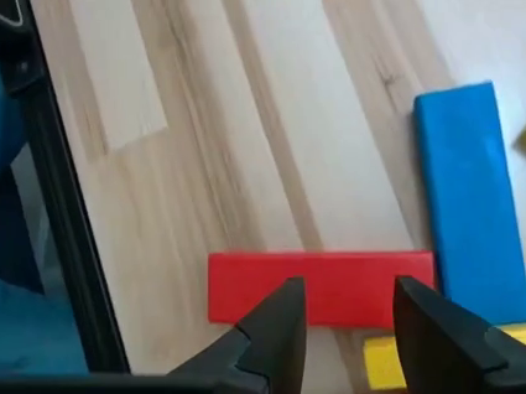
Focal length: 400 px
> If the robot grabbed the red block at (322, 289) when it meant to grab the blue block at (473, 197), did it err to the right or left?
Left
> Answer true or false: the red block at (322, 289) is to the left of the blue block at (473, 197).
True
